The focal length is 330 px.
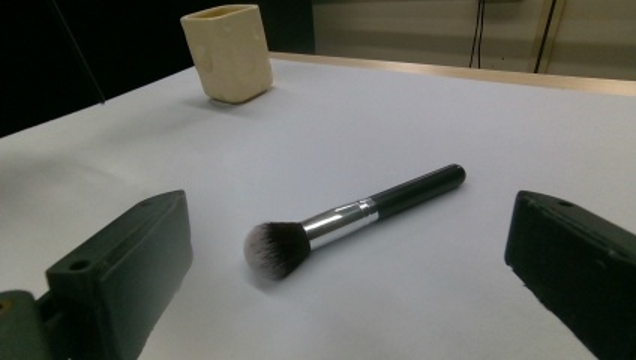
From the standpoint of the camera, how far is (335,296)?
183 mm

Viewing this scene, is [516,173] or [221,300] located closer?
[221,300]

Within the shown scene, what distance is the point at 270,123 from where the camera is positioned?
0.374 metres

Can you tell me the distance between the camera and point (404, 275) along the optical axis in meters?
0.187

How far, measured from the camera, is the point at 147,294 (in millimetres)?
68

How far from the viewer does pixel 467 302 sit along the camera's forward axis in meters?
0.169

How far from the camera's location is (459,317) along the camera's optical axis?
163mm

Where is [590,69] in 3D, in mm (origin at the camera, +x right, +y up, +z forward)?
(1000, 402, 1185)

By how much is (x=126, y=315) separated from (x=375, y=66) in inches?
21.24

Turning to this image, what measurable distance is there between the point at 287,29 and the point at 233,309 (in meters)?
1.234

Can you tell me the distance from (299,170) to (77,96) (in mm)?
704

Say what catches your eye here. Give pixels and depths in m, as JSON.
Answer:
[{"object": "black-handled makeup brush", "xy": [405, 191], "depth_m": 0.225}, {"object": "cream square cup", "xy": [227, 53], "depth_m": 0.395}]

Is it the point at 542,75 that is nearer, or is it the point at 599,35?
the point at 542,75

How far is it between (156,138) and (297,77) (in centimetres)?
22.2

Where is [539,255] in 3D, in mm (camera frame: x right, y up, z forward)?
(53, -18, 77)

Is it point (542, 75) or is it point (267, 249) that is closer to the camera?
point (267, 249)

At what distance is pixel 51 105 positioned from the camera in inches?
27.30

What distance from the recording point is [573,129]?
28.2 cm
